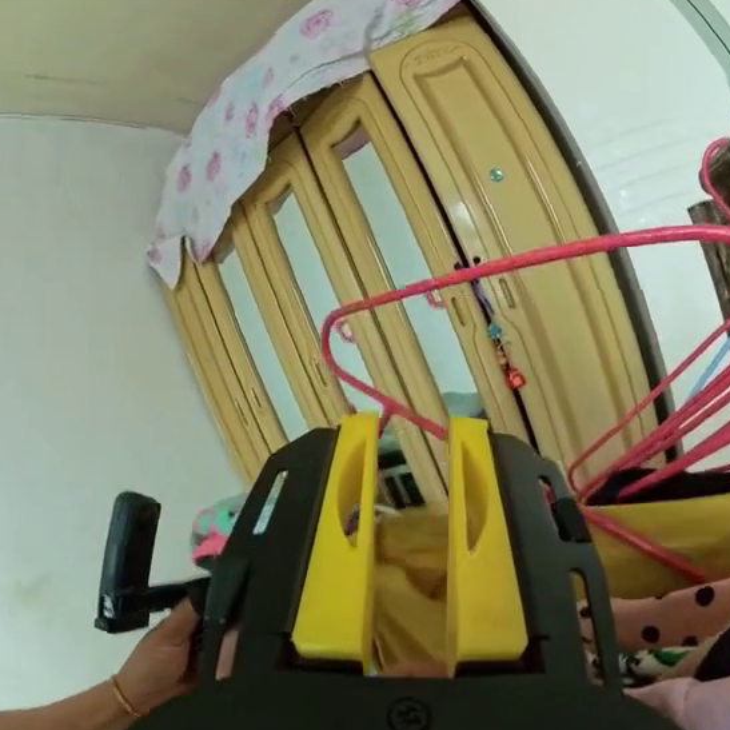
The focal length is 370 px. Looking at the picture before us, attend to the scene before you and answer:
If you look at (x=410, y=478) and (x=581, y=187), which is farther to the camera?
(x=410, y=478)

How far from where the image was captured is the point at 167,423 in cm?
258.4

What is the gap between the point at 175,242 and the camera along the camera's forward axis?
8.700 feet

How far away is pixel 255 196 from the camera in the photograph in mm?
2357

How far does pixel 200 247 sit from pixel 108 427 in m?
1.402

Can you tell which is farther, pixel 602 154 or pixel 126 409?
pixel 126 409

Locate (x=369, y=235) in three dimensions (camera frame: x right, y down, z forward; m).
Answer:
(0.012, -0.727, 2.054)

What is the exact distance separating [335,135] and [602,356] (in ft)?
6.067

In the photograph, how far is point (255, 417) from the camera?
103.46 inches

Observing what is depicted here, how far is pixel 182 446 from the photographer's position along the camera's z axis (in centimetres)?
260.4

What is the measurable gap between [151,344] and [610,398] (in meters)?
3.025

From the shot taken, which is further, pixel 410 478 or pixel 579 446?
pixel 410 478

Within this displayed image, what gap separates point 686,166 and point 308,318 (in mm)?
2142

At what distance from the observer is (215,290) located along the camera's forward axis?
2.645 meters

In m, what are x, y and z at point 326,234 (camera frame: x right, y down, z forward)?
(-0.234, -0.767, 2.145)

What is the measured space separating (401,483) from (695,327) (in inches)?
71.16

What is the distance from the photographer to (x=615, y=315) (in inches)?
54.97

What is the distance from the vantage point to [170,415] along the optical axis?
8.587 ft

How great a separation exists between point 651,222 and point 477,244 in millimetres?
779

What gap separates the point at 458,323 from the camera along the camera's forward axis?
1.779m

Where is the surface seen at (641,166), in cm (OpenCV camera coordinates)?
(108.4, -87.7, 116.8)
